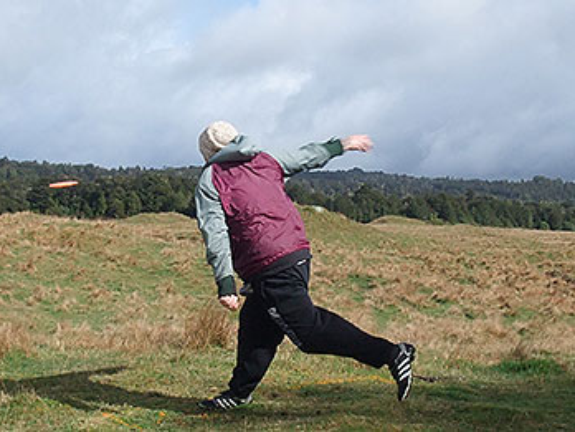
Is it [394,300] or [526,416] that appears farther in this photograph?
[394,300]

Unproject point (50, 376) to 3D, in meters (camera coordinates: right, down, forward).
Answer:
(-2.06, 1.39, 7.68)

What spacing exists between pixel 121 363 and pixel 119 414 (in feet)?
8.76

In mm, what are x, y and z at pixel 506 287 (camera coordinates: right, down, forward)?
(6109, 1978, 24511)

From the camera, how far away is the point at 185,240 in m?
31.6

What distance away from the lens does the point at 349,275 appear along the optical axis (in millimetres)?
25349

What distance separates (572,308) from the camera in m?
19.3

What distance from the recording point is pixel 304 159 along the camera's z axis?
19.4 ft

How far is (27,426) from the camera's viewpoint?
5592 millimetres

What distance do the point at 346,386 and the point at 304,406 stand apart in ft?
3.15

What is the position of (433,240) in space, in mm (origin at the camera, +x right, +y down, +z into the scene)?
(9314, 1569, 55946)

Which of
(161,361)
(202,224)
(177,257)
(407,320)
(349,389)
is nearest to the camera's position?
(202,224)

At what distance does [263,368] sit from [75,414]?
4.26 ft

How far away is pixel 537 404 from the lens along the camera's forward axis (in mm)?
6240

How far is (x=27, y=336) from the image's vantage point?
32.4 feet

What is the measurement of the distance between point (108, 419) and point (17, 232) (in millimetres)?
21164

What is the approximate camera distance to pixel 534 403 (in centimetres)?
635

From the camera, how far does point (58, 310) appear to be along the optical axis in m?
18.3

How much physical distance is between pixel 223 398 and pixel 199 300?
14.5m

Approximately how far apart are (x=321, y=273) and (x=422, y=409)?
1977cm

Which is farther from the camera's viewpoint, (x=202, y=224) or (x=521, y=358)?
(x=521, y=358)

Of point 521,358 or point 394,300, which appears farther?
point 394,300

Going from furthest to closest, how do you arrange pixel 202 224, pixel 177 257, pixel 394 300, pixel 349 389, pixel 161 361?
1. pixel 177 257
2. pixel 394 300
3. pixel 161 361
4. pixel 349 389
5. pixel 202 224
